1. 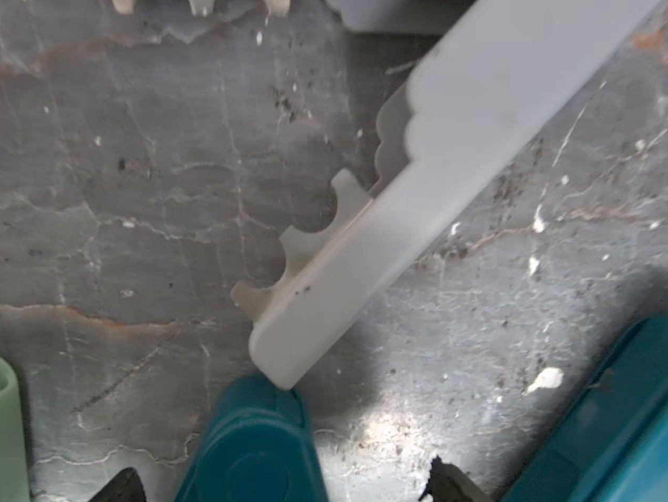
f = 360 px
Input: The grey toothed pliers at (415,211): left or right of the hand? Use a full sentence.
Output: The lateral correction needed for the grey toothed pliers at (415,211) is to the right.
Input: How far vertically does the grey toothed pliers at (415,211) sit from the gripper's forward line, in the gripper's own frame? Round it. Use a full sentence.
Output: The gripper's vertical error to the grey toothed pliers at (415,211), expressed in its own frame, is 7 cm up.
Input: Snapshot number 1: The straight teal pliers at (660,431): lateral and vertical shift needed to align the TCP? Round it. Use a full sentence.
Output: The end effector points straight at the straight teal pliers at (660,431) after shifting 10 cm to the right and 1 cm up.
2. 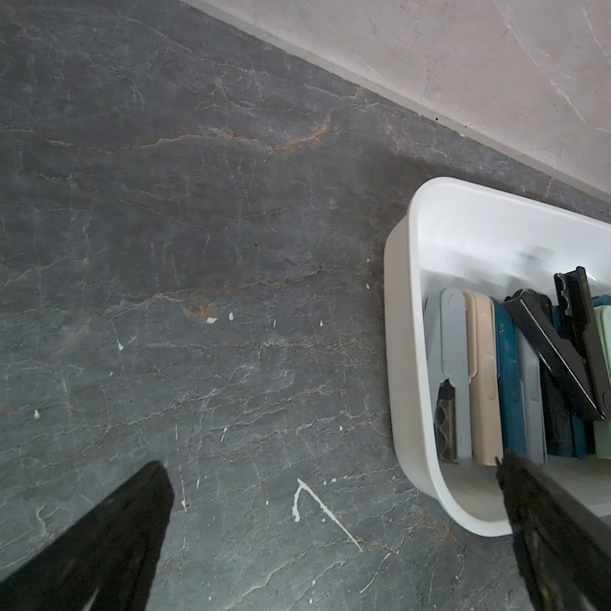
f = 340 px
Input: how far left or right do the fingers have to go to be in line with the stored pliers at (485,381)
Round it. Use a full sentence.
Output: Compared with the fingertips, the stored pliers at (485,381) sit off to the side by 13 cm to the right.
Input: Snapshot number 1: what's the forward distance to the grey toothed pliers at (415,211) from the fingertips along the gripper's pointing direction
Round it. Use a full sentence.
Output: Projected onto the approach axis, the distance from the fingertips to the grey toothed pliers at (415,211) comes to 2 cm.
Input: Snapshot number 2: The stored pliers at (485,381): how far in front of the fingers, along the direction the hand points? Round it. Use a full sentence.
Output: Moving straight along its axis, the tool tip reaches the level of the stored pliers at (485,381) after 17 cm.
